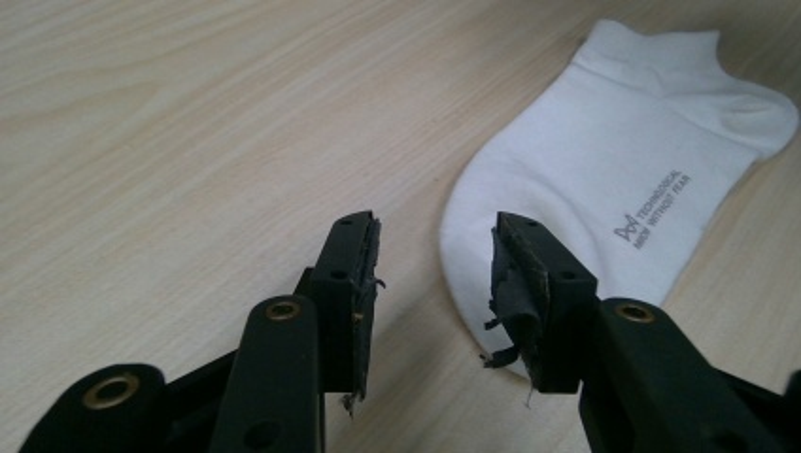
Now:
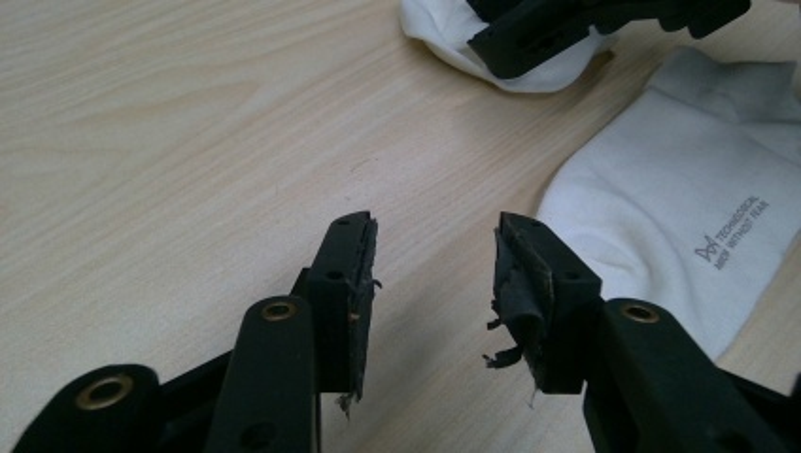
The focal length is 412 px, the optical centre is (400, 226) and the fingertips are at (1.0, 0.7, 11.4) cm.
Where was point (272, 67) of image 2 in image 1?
[176, 65]
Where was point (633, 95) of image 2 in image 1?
[556, 73]
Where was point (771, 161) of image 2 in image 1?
[695, 134]
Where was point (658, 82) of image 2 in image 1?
[581, 58]
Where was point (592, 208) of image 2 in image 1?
[505, 195]
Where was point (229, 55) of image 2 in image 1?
[128, 56]
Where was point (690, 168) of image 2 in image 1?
[613, 146]
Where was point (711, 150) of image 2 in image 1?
[634, 126]
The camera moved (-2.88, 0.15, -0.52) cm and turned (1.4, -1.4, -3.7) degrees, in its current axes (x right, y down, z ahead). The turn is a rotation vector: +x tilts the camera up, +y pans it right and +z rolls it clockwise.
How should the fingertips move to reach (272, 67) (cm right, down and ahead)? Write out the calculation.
In image 1: (176, 65)
Lens distortion: small
Without the rotation = (176, 65) rotated by (-1.4, 1.4, 3.7) degrees = (201, 65)
Disparity in x = 201 - 272 = -71 px
Pixels from centre = 201 - 400 = -199 px
Depth = (focal length × move right - pixels from centre × move ahead) / disparity = (412 × (-2.88) - (-199) × (-0.52)) / (-71) = (-1186.56 - 103.48) / (-71) = -1290.04 / (-71) = 18.2 cm
Right of the camera = (x - centre x) × depth / focal length = (272 - 400) × 18.2 / 412 = -5.7 cm
Down from the camera = (y - centre y) × depth / focal length = (67 - 226) × 18.2 / 412 = -7.0 cm
From the fingertips = (right, down, depth) - fingertips = (-5.7, -7.0, 18.2) - (1.0, 0.7, 11.4) = (-6.7, -7.7, 6.8) cm
Would the fingertips close on that exact spot? no
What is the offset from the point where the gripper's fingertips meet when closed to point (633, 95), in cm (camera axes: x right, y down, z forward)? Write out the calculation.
In image 1: (556, 73)
Lens distortion: small
Without the rotation = (556, 73) rotated by (-1.4, 1.4, 3.7) degrees = (576, 94)
Disparity in x = 576 - 633 = -57 px
Pixels from centre = 576 - 400 = 176 px
Depth = (focal length × move right - pixels from centre × move ahead) / disparity = (412 × (-2.88) - 176 × (-0.52)) / (-57) = (-1186.56 - (-91.52)) / (-57) = -1095.04 / (-57) = 19.2 cm
Right of the camera = (x - centre x) × depth / focal length = (633 - 400) × 19.2 / 412 = 10.9 cm
Down from the camera = (y - centre y) × depth / focal length = (95 - 226) × 19.2 / 412 = -6.1 cm
From the fingertips = (right, down, depth) - fingertips = (10.9, -6.1, 19.2) - (1.0, 0.7, 11.4) = (9.9, -6.8, 7.8) cm
Would the fingertips close on that exact spot? no
